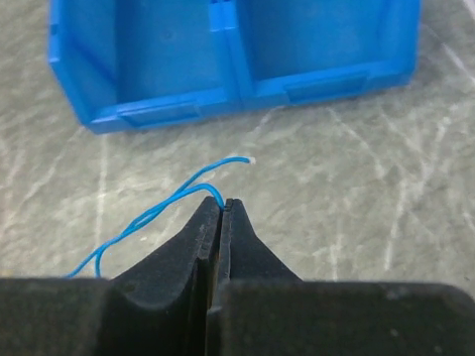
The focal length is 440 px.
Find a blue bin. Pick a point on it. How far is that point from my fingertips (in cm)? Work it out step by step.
Where the fingertips would meet: pixel (221, 209), depth ≈ 14.9 cm
Blue bin: pixel (226, 12), depth ≈ 34.9 cm
Forward = object depth - fingertip depth = 34.9 - 14.9 = 20.0 cm
Right of the fingertips ≈ -0.4 cm
Down from the fingertips ≈ -13.2 cm
Straight-line distance = sqrt(forward^2 + right^2 + down^2) = sqrt(20.0^2 + (-0.4)^2 + (-13.2)^2) = 24.0 cm
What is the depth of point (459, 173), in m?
0.395
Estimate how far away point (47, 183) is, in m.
0.458
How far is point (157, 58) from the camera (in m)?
0.475
